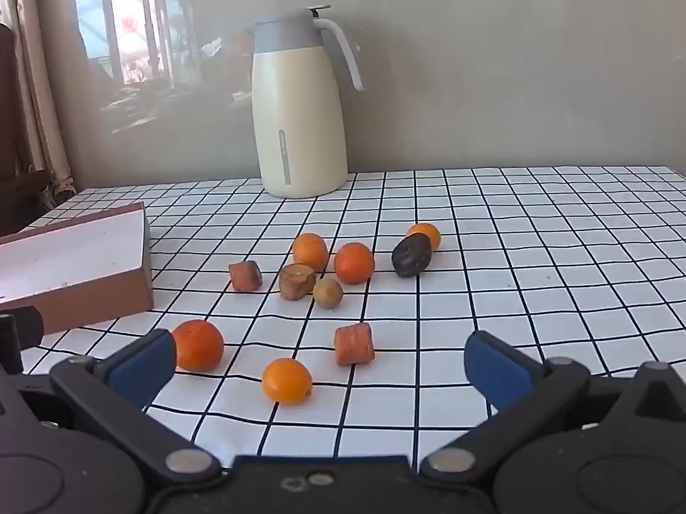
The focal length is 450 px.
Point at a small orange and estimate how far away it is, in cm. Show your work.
Pixel: (287, 382)
Edges: (262, 373), (312, 390)
Size in the image = sqrt((312 - 262)^2 + (390 - 373)^2) = 53 px
True size: about 3.5 cm
Depth = focal length * true size / size in the image = 450 * 3.5 / 53 = 29.7 cm
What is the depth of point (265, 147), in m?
0.633
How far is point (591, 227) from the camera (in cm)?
46.3
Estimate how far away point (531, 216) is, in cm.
51.1
